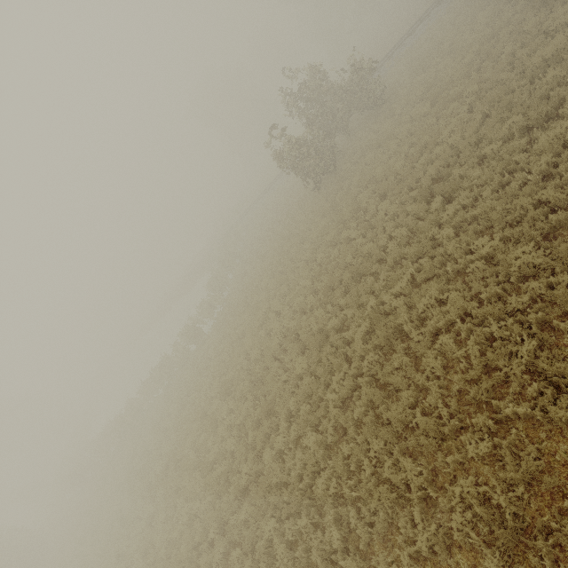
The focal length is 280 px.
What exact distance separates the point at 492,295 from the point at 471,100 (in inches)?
419

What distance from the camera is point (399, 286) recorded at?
372 inches

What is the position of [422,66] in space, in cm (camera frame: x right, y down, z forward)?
(950, -1490, 1942)

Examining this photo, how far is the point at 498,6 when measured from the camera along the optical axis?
15570 millimetres

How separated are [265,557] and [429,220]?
11.8 m

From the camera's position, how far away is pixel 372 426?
7.79 meters

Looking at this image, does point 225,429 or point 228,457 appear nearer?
point 228,457

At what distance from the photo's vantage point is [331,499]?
7.50 meters

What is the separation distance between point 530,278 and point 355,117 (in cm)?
2295

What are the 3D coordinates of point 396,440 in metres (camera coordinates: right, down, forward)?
(2.73, 3.80, 6.90)

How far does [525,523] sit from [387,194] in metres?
12.5

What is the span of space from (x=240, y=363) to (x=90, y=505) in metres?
19.0

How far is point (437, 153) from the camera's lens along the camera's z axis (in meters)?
12.4

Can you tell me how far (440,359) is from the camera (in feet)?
23.8

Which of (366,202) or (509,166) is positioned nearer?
(509,166)

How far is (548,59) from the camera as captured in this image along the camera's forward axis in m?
10.6

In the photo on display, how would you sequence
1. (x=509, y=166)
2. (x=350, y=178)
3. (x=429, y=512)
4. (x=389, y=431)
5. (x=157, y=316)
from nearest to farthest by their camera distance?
(x=429, y=512) → (x=389, y=431) → (x=509, y=166) → (x=350, y=178) → (x=157, y=316)

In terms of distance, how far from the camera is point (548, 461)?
5020 millimetres

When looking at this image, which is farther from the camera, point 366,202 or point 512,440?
point 366,202

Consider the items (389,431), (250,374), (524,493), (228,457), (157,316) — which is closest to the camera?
(524,493)

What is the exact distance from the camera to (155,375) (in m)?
26.4

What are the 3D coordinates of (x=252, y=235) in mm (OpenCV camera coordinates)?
(-3514, -5394, 31672)
